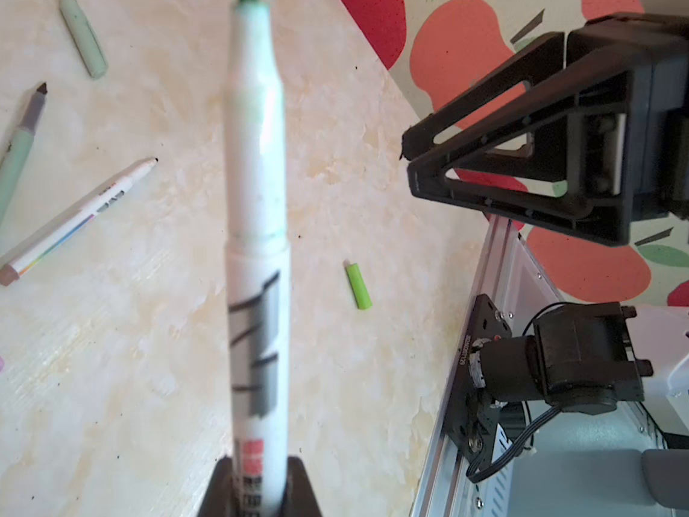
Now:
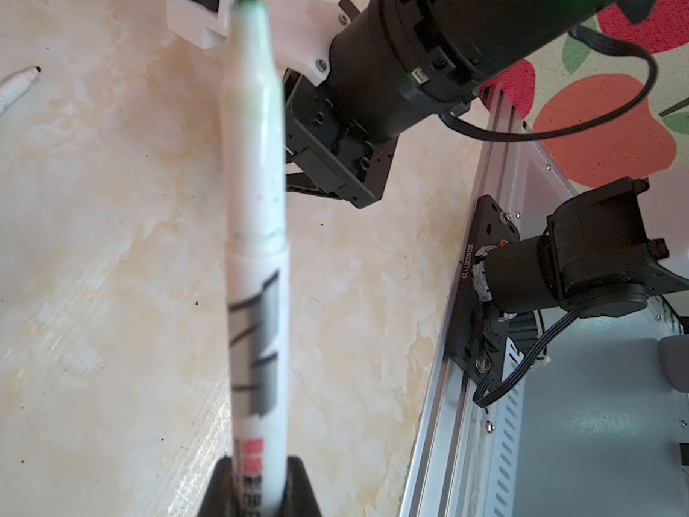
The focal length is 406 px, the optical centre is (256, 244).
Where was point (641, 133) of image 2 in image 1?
[620, 257]
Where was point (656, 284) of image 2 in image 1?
[624, 392]
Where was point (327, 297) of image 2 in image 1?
[348, 363]
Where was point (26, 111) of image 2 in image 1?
[144, 189]
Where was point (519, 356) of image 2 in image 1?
[508, 443]
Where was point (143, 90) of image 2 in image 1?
[223, 181]
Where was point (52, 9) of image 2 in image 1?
[167, 116]
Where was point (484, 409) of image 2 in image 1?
[475, 485]
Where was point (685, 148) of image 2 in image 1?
[658, 276]
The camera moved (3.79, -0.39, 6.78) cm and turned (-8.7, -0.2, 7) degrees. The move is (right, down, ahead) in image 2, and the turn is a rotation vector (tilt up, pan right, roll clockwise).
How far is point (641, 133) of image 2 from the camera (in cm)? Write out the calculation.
Match in image 1: (620, 257)
Lens distortion: small, but non-square pixels can throw off triangulation
Estimated depth: about 54.1 cm
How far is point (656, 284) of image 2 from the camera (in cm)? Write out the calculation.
Match in image 1: (624, 392)
Lens distortion: small, but non-square pixels can throw off triangulation
Estimated depth: about 30.0 cm
